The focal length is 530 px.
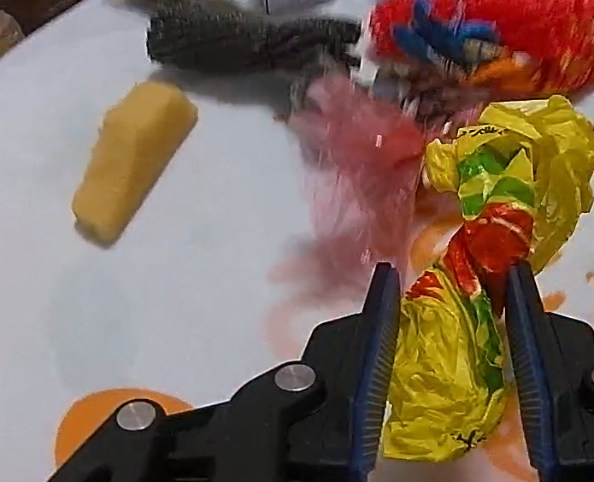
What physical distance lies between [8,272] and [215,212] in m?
0.109

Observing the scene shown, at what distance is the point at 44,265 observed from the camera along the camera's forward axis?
0.227 meters

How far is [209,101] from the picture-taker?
0.283 meters

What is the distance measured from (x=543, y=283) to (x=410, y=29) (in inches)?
4.99

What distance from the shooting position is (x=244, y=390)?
0.083 meters

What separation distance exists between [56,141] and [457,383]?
0.254m

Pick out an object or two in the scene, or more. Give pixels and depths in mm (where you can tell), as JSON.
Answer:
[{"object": "cloth-covered table", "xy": [108, 340], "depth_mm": 204}, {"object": "yellow block", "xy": [134, 152], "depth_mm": 235}, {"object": "pink wrapper", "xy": [365, 152]}, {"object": "grey wrapper", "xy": [228, 37], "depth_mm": 264}, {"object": "red bag", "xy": [536, 41], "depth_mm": 228}]

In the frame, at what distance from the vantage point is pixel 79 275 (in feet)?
0.735

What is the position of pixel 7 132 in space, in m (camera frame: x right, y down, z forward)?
(-0.181, -0.054, 0.282)

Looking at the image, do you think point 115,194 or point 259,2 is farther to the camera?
point 259,2

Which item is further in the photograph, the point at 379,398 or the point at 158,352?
the point at 158,352

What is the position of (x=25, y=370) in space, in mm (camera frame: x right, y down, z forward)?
(-116, 57, 195)

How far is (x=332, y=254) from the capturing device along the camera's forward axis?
21.7 centimetres

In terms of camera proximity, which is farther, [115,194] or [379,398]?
[115,194]

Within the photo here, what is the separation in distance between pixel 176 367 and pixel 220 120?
0.135 m

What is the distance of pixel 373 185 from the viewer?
0.197m

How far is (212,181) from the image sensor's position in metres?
0.249

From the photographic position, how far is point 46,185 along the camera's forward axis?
0.256 metres
